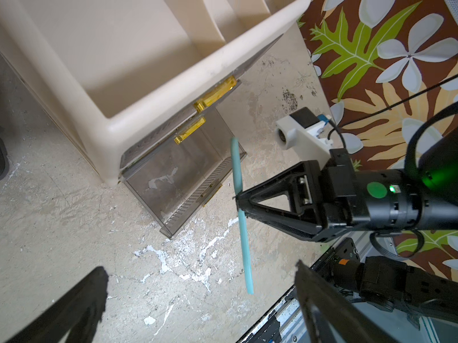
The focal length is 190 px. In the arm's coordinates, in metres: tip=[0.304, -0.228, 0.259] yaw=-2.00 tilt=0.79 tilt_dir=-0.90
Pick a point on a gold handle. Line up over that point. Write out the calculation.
Gold handle: pixel (181, 137)
Where the gripper would land: (141, 233)
Offset right in the picture ≈ 0.022 m
Offset up in the picture ≈ 0.110 m
Picture right, in the arm's axes = (cos(yaw), sin(yaw)) = (cos(-2.00), sin(-2.00)) = (-0.416, -0.909)
Picture up, in the arm's axes = (-sin(yaw), cos(yaw)) = (0.909, -0.416)
Move = offset right × picture right + offset up × picture up = 0.022 × (-0.416, -0.909) + 0.110 × (0.909, -0.416) = (0.091, -0.066) m
Goal = tip + move = (0.304, -0.228) + (0.091, -0.066) = (0.395, -0.294) m
Distance to move = √(0.091² + (-0.066)²) = 0.112 m
Already lined up (within 0.02 m)? 0.112 ≥ 0.02, so no
